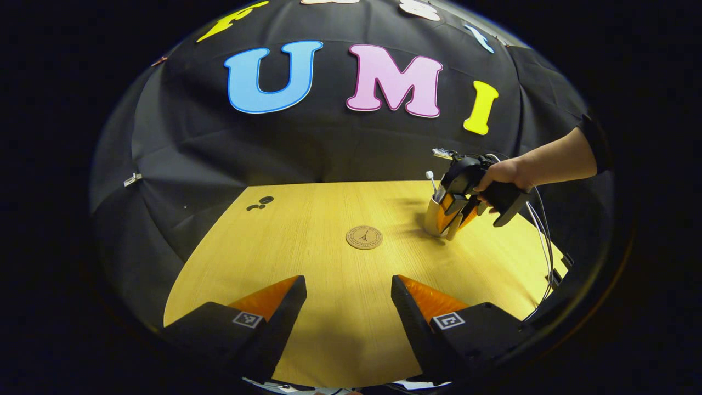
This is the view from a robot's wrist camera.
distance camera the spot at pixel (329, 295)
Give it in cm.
27.1 cm
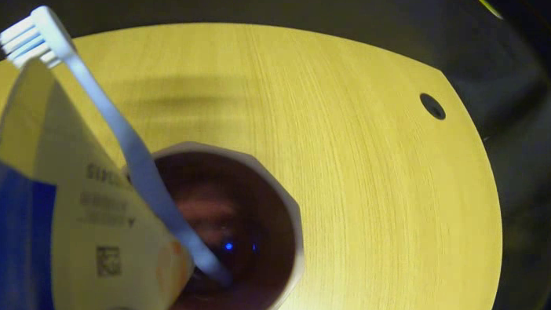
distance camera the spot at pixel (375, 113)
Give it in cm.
30.1 cm
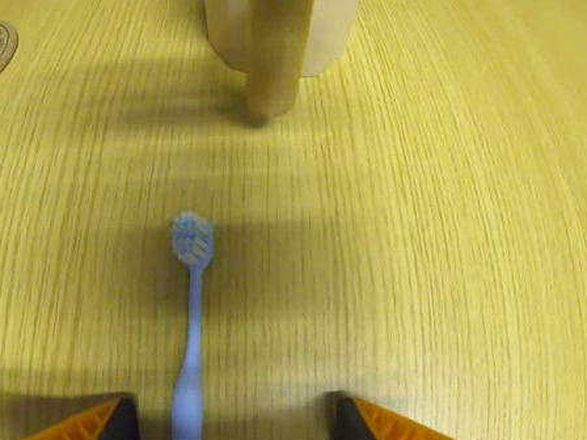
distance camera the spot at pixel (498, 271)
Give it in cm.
17.8 cm
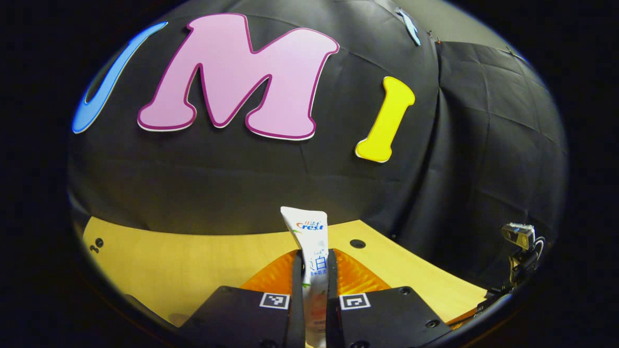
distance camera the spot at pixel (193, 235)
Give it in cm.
35.6 cm
